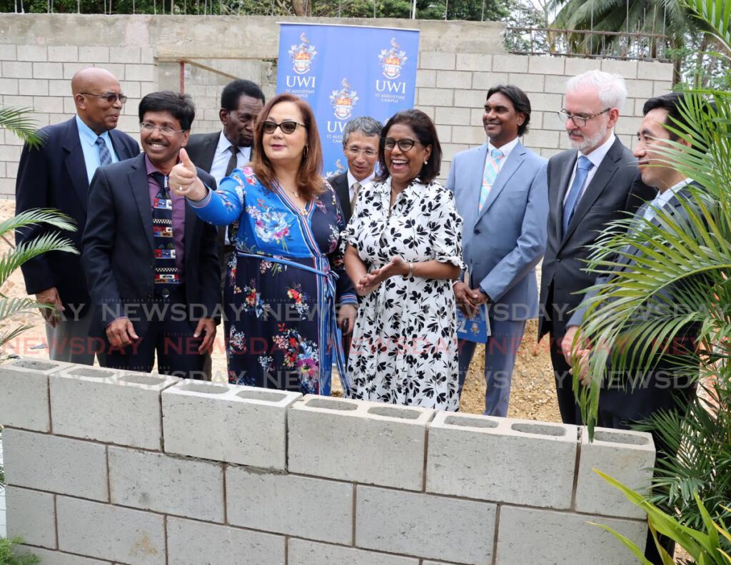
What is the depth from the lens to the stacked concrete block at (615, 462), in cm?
226.2
